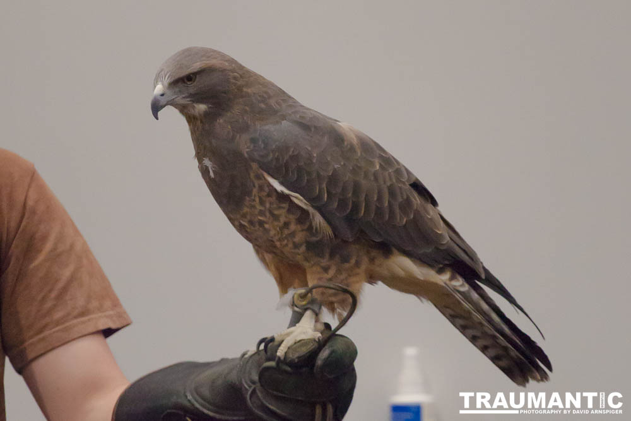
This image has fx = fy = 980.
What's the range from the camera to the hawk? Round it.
99 cm.
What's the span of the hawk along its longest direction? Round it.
50 cm.
